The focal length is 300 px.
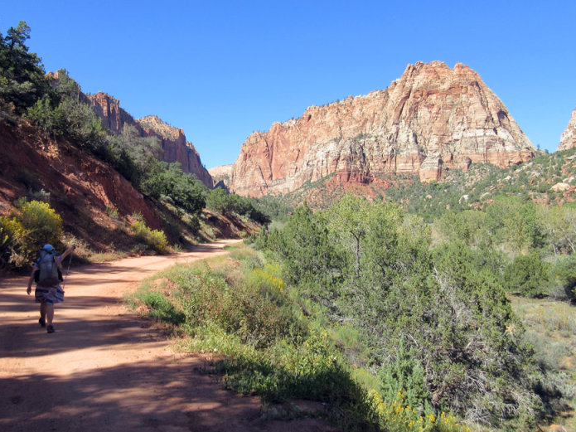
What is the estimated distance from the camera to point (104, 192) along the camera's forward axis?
17.2 metres

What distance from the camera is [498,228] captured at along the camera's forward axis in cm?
4014

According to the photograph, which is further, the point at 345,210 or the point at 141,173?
the point at 141,173

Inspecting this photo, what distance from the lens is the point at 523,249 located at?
35.7 metres

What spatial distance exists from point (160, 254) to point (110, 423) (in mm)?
14658

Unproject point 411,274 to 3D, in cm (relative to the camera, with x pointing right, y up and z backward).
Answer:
(456, -219, -1144)

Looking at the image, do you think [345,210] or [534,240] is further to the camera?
[534,240]

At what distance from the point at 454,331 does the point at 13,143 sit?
1989cm

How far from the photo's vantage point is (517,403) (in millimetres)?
9051

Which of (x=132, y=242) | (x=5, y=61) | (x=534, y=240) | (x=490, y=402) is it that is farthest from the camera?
(x=534, y=240)

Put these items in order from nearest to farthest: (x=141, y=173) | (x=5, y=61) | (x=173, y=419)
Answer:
(x=173, y=419)
(x=5, y=61)
(x=141, y=173)

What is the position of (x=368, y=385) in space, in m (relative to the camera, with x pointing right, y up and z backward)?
(1.69, -3.59, -6.48)

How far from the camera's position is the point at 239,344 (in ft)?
17.3

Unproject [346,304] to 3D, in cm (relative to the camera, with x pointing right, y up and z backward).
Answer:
(212, -322, -1111)

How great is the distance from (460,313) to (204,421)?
8.88 metres

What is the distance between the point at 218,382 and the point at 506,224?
42.4 meters

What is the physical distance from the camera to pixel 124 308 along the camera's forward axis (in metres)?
6.37

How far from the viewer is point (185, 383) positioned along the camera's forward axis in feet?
12.4

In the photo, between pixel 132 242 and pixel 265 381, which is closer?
pixel 265 381

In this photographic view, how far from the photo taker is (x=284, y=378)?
4.20 metres

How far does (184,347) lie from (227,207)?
50.3 m

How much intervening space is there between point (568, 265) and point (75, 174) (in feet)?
117

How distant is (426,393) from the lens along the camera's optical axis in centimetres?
727
